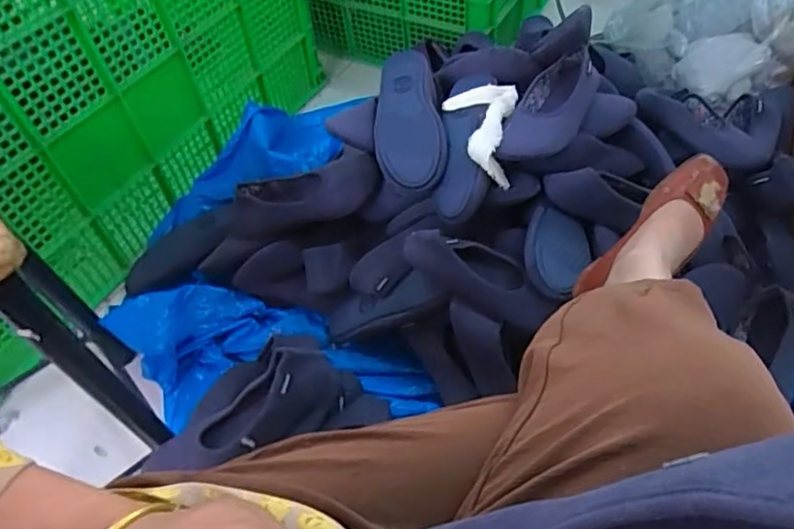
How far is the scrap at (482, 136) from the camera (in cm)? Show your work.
Opposite edges: (504, 85), (504, 190)
Real size across the view ≈ 15.2 cm
Size in the image = 190 − 85 = 105 px
Focal length ≈ 590 px
Depth = focal length × real size / size in the image = 590 × 15.2 / 105 = 85.4 cm
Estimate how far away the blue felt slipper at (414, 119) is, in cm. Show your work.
Opposite edges: (395, 53), (419, 190)
Real size across the view ≈ 20.7 cm
Size in the image = √((419 − 395)² + (190 − 53)²) = 139 px
Depth = focal length × real size / size in the image = 590 × 20.7 / 139 = 87.9 cm
